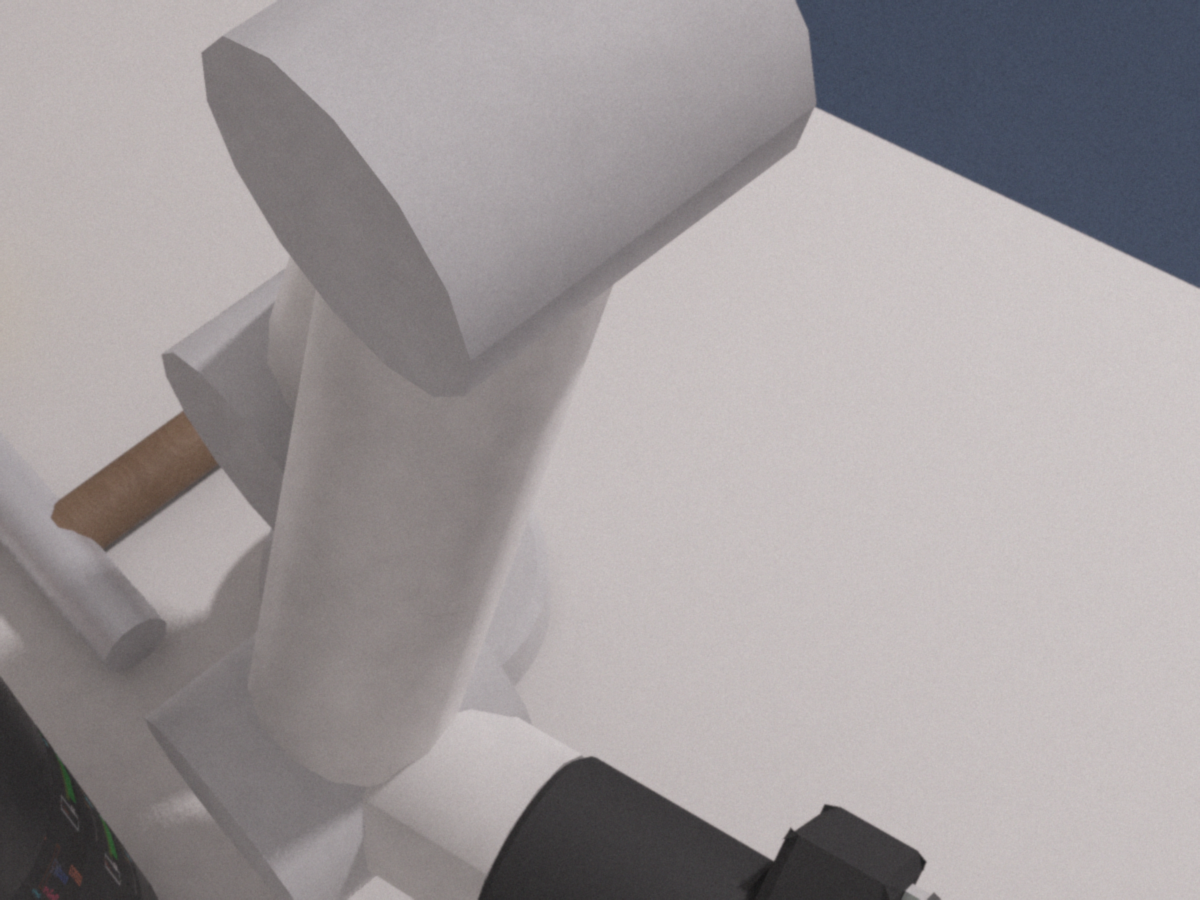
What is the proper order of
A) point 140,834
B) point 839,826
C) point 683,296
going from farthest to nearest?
point 683,296 > point 140,834 > point 839,826

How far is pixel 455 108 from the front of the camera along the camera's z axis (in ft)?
1.115

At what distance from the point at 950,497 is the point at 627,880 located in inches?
10.93

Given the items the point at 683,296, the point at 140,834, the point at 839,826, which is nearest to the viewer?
the point at 839,826

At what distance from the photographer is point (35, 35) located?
888mm

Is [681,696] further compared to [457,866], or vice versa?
[681,696]

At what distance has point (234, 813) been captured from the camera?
1.817 ft

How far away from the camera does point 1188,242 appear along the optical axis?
1806 mm

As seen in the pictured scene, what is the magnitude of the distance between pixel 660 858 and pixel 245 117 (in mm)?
259

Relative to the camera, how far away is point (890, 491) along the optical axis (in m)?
0.769

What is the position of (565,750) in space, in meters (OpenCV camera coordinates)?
(-0.010, 0.088, 0.580)

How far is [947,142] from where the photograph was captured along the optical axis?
6.120ft

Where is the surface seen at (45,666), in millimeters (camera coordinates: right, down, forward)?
(-206, 81, 738)

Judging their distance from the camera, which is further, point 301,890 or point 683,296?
point 683,296

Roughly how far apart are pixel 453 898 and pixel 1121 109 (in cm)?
149.4

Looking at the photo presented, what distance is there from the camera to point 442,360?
14.55 inches

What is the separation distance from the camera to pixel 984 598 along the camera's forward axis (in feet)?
2.448

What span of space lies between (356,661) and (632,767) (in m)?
0.230

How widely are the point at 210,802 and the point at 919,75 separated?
1.457m

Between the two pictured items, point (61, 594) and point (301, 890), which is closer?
point (301, 890)

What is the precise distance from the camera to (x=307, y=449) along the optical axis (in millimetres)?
456

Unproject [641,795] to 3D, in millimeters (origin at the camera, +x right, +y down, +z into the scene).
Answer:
(12, 99, 566)

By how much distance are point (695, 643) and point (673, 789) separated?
58 millimetres
